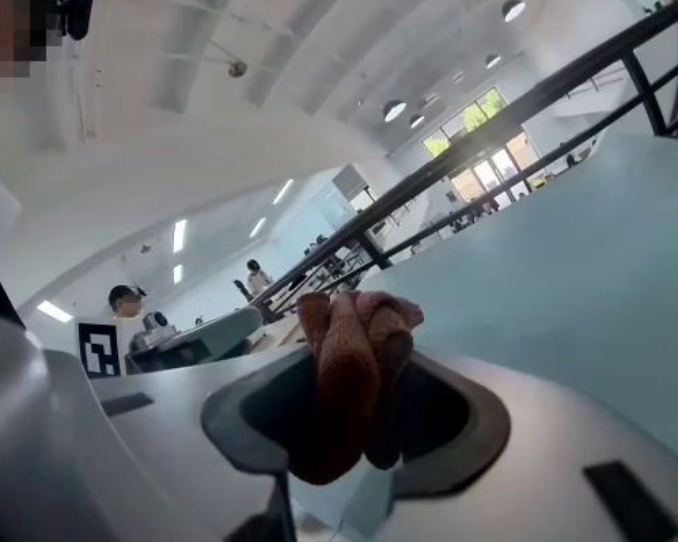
> Pixel (458, 117) is how far from the camera in feet?
15.0
> How far is pixel (292, 137) from where the picture was taken in feet?
10.7
> What's the depth of pixel (510, 93) in this frame in feet?
10.9
> How far apart, point to point, are pixel (292, 137) and the cloth at (351, 364) in feet?
13.5
